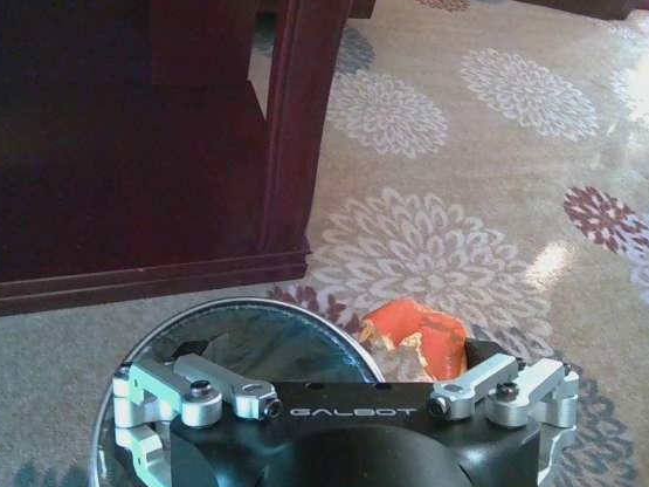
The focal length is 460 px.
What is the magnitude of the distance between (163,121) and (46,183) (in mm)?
231

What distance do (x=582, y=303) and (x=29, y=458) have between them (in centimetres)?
93.4

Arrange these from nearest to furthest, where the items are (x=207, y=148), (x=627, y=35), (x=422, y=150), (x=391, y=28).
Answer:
(x=207, y=148), (x=422, y=150), (x=391, y=28), (x=627, y=35)

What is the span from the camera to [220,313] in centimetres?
42.2

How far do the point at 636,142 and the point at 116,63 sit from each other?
4.465 feet

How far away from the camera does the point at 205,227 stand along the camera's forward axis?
28.30 inches

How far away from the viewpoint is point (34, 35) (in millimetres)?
751

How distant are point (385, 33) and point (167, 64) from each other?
2.512 ft

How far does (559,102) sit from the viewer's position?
4.420 ft

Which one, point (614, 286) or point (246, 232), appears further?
point (614, 286)

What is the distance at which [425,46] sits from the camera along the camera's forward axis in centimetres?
137.7

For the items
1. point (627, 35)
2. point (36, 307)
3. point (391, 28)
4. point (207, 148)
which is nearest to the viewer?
point (36, 307)

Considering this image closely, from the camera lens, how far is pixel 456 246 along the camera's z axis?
2.970 feet

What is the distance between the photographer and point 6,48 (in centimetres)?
75.2

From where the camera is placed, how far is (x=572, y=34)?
171.0 cm

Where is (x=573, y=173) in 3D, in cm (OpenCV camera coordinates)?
(61.6, -17.3, 113.6)

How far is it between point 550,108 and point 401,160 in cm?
59.1

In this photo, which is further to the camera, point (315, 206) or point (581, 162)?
point (581, 162)

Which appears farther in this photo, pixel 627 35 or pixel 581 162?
pixel 627 35

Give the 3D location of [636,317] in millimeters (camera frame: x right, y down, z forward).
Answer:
(608, 145, 899)

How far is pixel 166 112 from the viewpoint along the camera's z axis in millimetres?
845

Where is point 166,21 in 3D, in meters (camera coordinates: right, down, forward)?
(-0.279, -0.393, 0.795)

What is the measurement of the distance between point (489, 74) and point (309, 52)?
1014 millimetres
